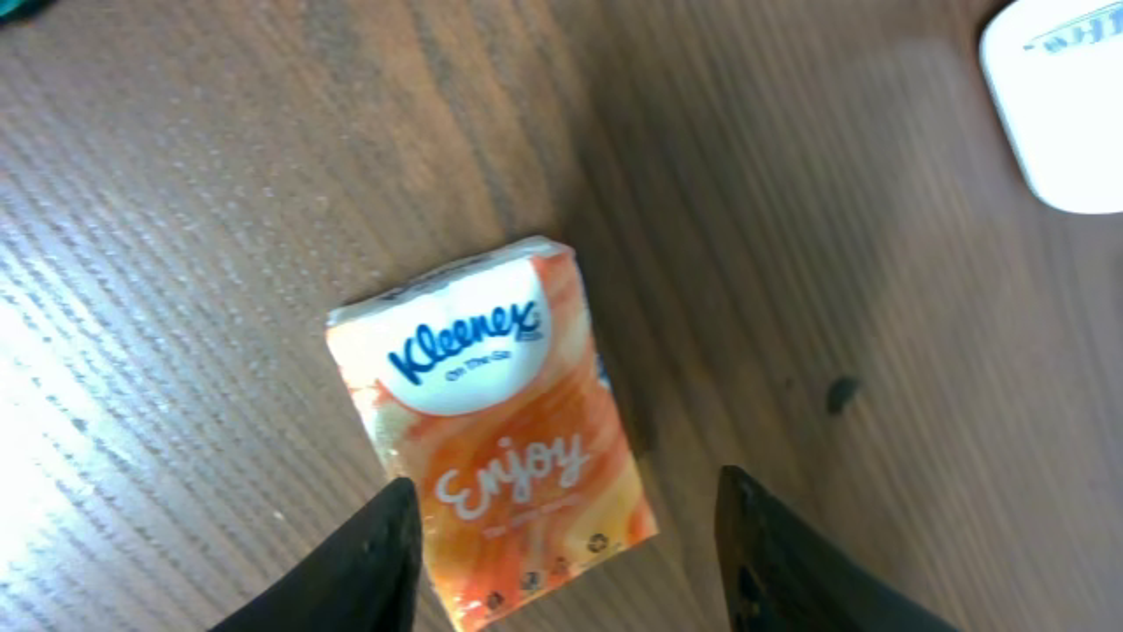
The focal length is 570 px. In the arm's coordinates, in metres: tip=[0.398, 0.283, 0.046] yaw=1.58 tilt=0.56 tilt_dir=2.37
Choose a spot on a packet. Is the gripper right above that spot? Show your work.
Packet: pixel (465, 351)
Where the gripper would land: (509, 480)
Offset right in the picture ≈ -0.010 m
Offset up in the picture ≈ 0.027 m
Picture right, in the arm's axes = (cos(yaw), sin(yaw)) = (cos(1.58), sin(1.58)) = (-0.009, 1.000)
Picture up, in the arm's axes = (-sin(yaw), cos(yaw)) = (-1.000, -0.009)
Move = offset right × picture right + offset up × picture up = -0.010 × (-0.009, 1.000) + 0.027 × (-1.000, -0.009) = (-0.027, -0.010) m
Target = tip + move = (0.398, 0.283) + (-0.027, -0.010) = (0.371, 0.273) m
Length of the move = √((-0.027)² + (-0.010)²) = 0.029 m
Lined up (within 0.02 m)? 0.029 ≥ 0.02, so no
